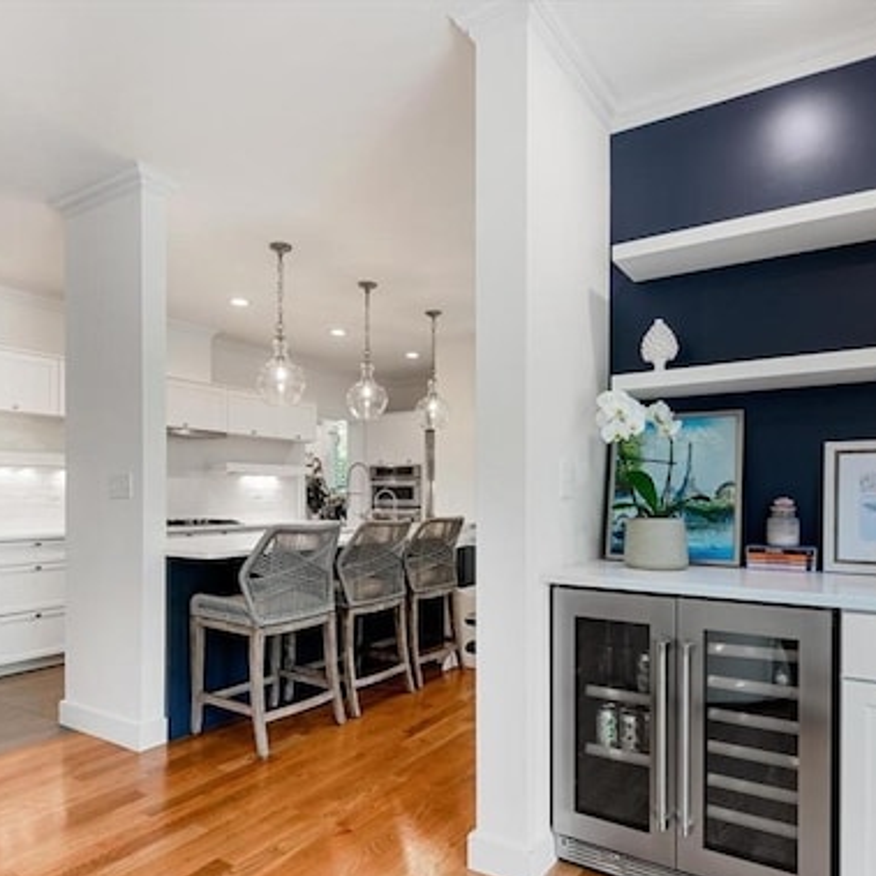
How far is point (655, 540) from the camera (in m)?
2.195
